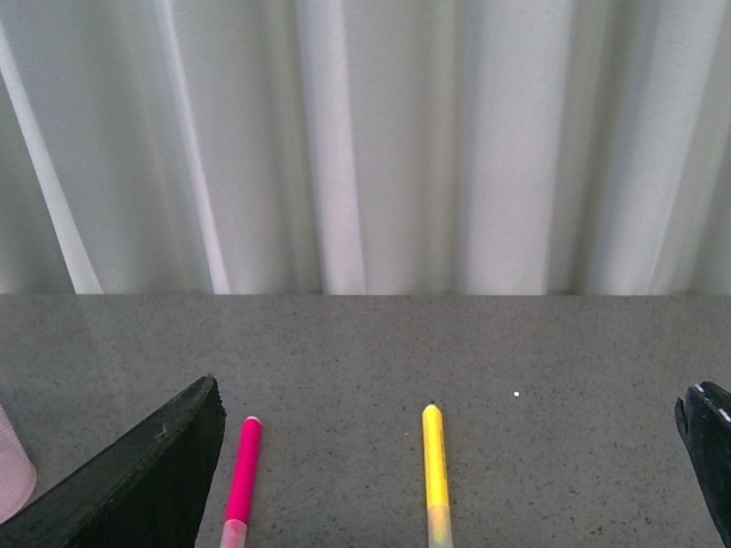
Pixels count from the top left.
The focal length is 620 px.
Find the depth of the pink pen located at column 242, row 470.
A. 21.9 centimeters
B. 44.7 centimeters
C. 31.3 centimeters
B
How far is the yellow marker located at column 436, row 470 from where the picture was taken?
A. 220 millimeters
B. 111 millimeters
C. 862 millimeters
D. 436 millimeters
D
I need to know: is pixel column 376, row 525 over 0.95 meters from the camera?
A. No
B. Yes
A
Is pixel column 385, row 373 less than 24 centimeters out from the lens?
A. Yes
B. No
B
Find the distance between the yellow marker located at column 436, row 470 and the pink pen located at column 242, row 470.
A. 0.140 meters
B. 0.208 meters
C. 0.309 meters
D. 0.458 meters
A
